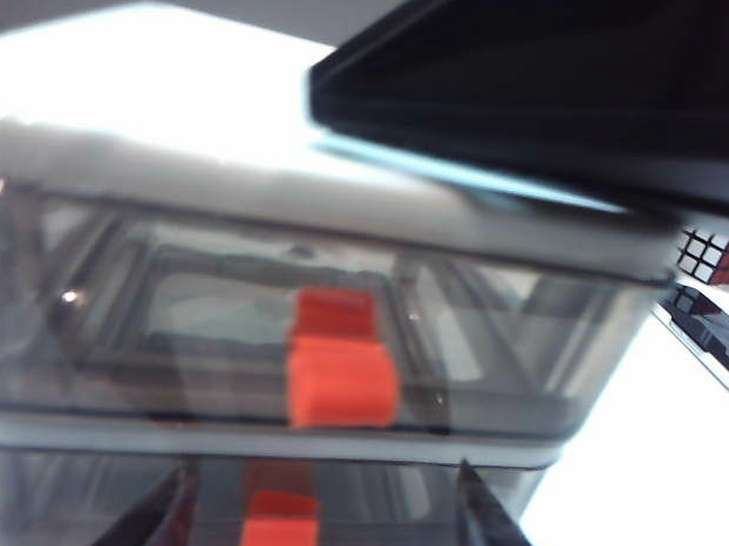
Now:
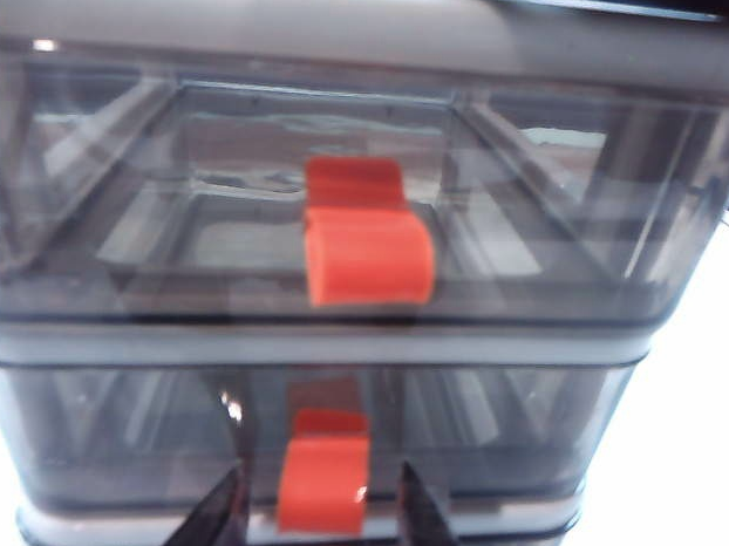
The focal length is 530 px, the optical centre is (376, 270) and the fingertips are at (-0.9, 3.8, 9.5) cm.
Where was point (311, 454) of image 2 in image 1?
[267, 533]
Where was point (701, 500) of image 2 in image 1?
out of view
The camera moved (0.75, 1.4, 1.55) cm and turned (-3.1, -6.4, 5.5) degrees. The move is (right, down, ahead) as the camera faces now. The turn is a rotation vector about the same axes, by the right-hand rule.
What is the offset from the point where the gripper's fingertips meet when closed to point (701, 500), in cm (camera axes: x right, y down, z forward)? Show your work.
In image 1: out of view, so can't triangulate
Depth ≈ 19.5 cm
Right of the camera = (x − centre x) × depth ÷ focal length = (701 − 376) × 19.5 ÷ 530 = 12.0 cm
Down from the camera = (y − centre y) × depth ÷ focal length = (500 − 270) × 19.5 ÷ 530 = 8.5 cm
From the fingertips = (right, down, depth) − fingertips = (12.0, 8.5, 19.5) − (-0.9, 3.8, 9.5) = (12.9, 4.7, 10.0) cm
If I closed now, would that point be between the fingertips? no
